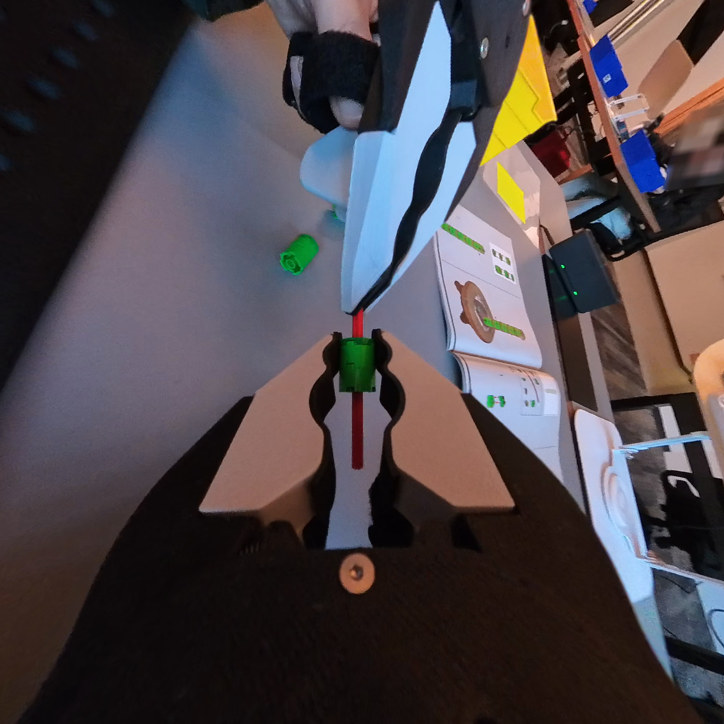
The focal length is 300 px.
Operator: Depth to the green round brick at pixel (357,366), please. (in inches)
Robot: 4.9
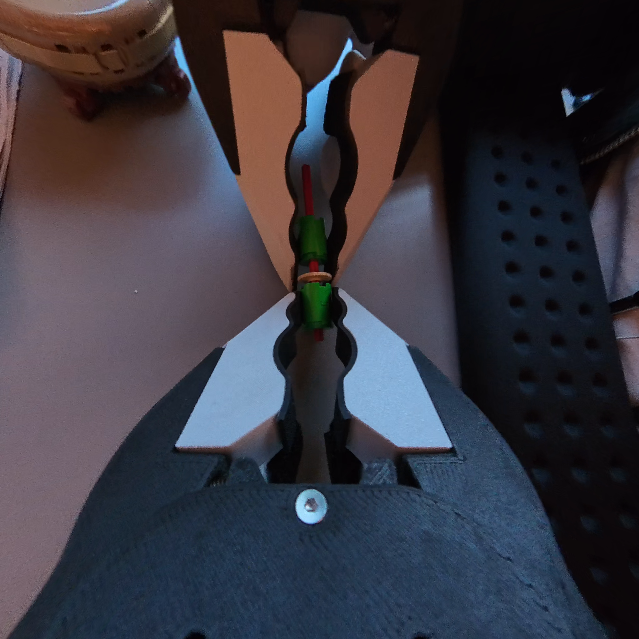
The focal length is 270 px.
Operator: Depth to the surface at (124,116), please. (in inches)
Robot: 6.7
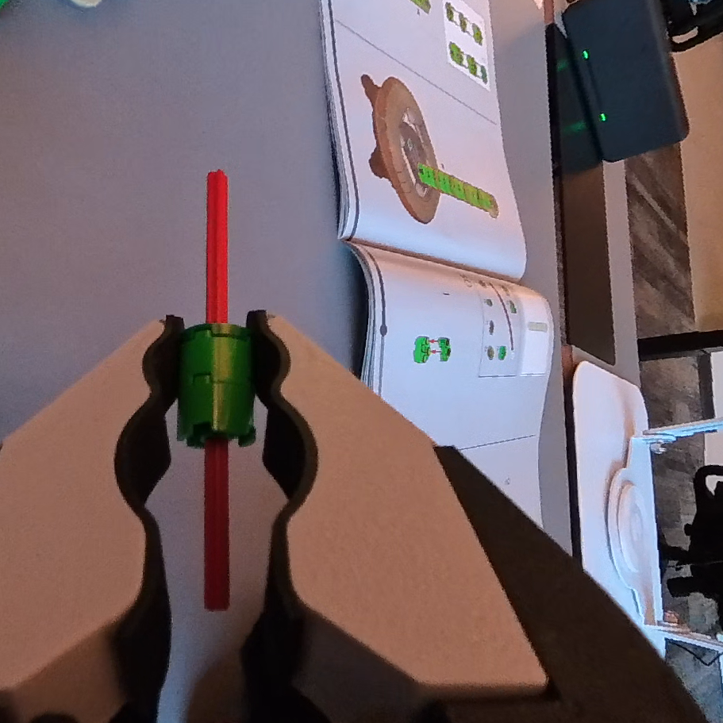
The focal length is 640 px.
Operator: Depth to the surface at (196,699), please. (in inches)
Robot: 7.2
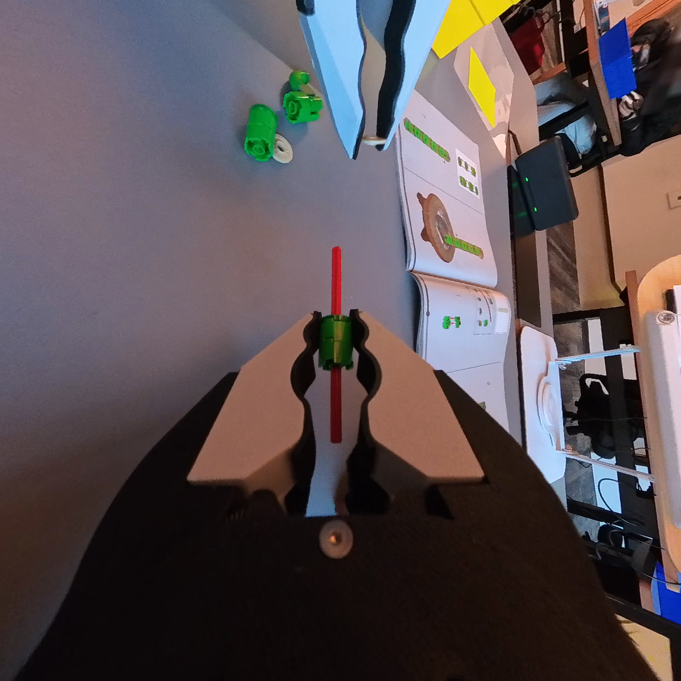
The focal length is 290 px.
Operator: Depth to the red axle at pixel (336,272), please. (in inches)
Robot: 5.6
